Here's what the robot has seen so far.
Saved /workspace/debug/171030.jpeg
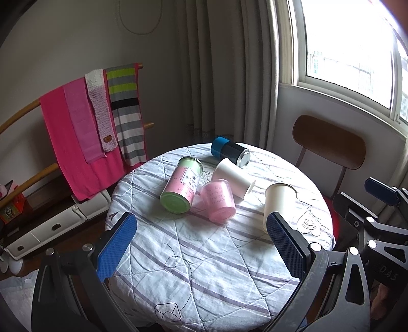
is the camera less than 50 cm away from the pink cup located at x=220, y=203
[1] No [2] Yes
[2]

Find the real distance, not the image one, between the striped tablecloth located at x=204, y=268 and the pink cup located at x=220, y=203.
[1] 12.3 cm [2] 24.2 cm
[1]

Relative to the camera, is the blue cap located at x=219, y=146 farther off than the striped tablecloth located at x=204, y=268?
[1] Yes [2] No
[1]

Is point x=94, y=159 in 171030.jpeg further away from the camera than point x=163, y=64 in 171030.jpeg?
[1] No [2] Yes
[1]

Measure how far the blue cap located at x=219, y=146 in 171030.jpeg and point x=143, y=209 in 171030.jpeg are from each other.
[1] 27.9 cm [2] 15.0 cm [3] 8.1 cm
[1]

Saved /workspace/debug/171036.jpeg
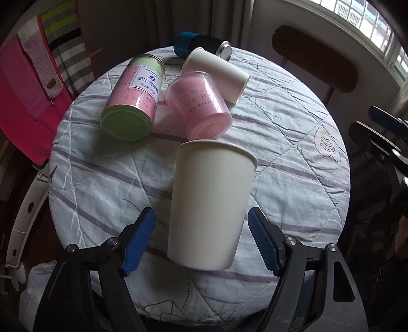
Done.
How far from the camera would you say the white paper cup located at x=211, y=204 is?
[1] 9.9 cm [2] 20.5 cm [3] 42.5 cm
[1]

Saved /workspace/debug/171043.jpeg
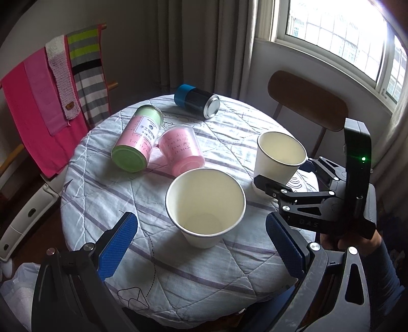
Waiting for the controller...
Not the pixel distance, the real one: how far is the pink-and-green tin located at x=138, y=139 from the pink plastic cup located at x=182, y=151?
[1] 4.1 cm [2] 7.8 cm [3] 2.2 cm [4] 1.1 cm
[2]

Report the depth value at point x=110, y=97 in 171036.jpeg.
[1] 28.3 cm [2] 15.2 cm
[2]

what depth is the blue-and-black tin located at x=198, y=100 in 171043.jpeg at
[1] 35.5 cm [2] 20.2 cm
[1]

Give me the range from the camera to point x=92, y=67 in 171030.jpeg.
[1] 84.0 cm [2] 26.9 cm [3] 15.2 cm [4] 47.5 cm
[1]

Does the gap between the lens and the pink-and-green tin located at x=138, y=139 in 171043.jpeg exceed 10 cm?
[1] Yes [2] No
[1]

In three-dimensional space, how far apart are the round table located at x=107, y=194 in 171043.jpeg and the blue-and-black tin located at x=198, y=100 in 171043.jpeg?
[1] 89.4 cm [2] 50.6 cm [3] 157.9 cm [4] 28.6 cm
[4]

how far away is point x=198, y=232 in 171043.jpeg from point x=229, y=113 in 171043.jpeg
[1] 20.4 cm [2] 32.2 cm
[2]

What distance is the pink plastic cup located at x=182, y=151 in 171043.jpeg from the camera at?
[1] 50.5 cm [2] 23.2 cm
[2]

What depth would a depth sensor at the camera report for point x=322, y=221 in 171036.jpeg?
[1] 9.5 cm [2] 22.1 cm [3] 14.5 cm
[3]

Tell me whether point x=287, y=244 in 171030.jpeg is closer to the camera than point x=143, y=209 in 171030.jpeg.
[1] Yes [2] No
[1]

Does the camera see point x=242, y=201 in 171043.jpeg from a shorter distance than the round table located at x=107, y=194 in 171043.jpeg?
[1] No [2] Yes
[2]

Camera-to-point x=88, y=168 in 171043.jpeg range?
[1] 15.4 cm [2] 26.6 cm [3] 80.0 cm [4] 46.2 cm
[2]

